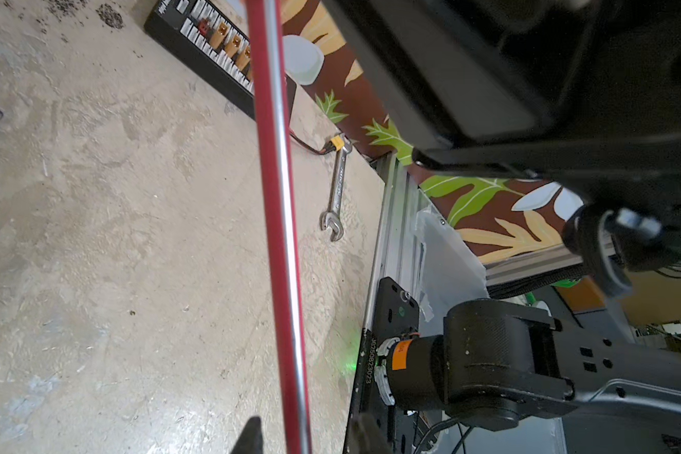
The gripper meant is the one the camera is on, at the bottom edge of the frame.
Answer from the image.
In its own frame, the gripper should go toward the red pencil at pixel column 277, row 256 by 6 millimeters to the left and 57 millimeters up.
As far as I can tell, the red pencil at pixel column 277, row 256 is 64 millimeters from the camera.
